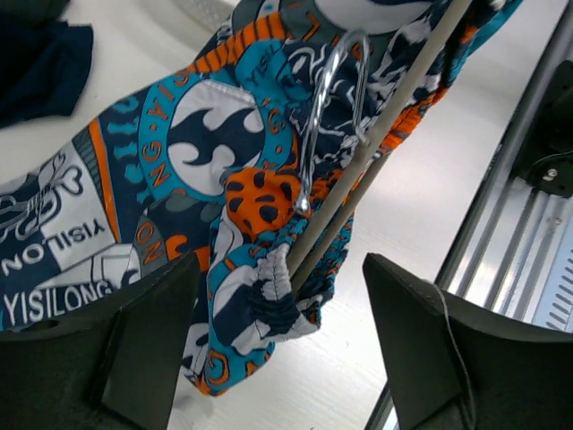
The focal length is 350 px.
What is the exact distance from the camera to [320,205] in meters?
0.181

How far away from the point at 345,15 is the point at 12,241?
32.6 cm

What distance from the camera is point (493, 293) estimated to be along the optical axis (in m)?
0.353

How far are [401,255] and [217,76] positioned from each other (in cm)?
24.5

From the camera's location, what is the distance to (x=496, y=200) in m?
0.389

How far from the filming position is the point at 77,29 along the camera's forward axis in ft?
1.263

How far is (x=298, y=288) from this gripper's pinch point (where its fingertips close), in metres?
0.053

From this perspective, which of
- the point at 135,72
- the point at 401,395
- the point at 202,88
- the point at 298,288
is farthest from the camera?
the point at 135,72

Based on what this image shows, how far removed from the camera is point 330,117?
8.40 inches

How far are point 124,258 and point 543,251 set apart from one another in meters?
0.424

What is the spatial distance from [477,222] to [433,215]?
50 millimetres

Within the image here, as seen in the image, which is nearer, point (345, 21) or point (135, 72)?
point (345, 21)

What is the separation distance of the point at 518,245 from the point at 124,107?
0.422m

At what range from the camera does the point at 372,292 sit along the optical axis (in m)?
0.144

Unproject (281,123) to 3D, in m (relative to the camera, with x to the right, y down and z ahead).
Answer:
(-0.005, -0.073, 0.267)

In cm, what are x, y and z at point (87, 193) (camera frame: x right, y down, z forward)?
(-17.7, -2.2, 30.5)

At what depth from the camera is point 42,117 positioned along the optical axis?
0.364 metres

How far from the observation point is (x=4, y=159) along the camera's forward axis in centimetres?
34.6

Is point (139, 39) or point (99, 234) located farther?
point (139, 39)

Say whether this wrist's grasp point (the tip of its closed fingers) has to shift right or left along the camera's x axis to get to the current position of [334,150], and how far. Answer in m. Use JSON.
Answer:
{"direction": "right", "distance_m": 0.029}

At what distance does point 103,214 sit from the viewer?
0.994 feet

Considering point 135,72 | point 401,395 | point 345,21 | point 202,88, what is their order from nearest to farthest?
point 401,395
point 345,21
point 202,88
point 135,72

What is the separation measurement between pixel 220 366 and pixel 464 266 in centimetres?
27.8

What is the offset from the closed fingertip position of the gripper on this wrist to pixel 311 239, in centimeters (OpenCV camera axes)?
(1.3, -0.9, 2.5)

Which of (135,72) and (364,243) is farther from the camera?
(135,72)

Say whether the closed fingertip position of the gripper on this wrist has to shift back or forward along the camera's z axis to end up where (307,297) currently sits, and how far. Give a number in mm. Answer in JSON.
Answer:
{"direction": "forward", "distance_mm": 52}

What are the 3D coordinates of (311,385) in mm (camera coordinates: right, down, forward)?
(21, 149, 308)
